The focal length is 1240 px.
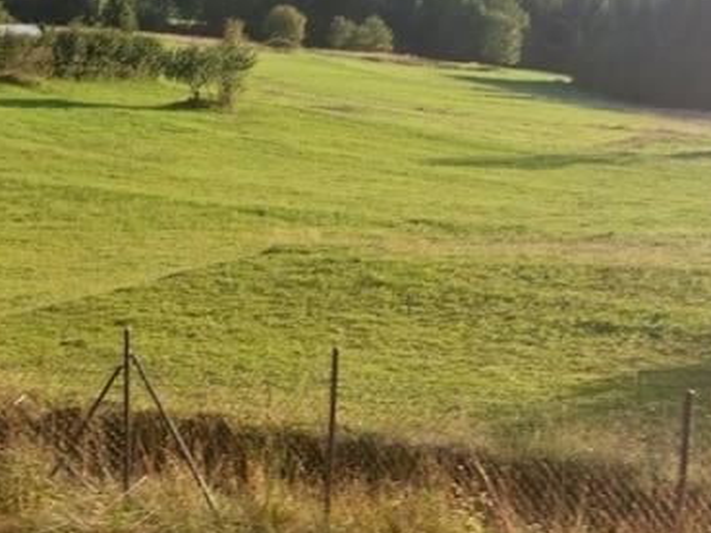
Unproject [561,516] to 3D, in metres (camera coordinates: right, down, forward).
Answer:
(1.49, 1.80, 9.31)

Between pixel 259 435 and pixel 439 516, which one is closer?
pixel 439 516

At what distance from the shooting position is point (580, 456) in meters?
10.4

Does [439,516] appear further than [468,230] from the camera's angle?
No

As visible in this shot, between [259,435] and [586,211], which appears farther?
[586,211]

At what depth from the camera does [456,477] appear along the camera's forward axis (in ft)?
34.2

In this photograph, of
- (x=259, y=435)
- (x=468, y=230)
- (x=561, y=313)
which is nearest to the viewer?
(x=259, y=435)

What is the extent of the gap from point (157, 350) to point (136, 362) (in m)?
6.15

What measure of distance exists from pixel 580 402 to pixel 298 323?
4.98 meters

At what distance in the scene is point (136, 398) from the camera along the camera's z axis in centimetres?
1258

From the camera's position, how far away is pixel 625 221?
31.6 meters

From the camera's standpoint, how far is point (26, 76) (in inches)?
1868

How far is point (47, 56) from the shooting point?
159 feet

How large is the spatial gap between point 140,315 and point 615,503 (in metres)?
9.62

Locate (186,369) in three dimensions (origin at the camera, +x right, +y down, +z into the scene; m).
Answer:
(-2.00, 1.21, 14.82)

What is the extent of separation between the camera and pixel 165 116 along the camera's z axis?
43.0 meters

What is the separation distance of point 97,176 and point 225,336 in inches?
675

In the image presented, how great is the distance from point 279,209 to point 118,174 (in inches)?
232

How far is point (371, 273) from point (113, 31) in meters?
33.0

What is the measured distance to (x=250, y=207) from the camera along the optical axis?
29.9 m

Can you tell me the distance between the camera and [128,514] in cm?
628

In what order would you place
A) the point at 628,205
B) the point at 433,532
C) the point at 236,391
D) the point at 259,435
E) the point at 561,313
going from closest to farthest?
1. the point at 433,532
2. the point at 259,435
3. the point at 236,391
4. the point at 561,313
5. the point at 628,205

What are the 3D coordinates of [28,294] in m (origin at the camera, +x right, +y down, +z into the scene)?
(-5.33, 0.45, 20.18)
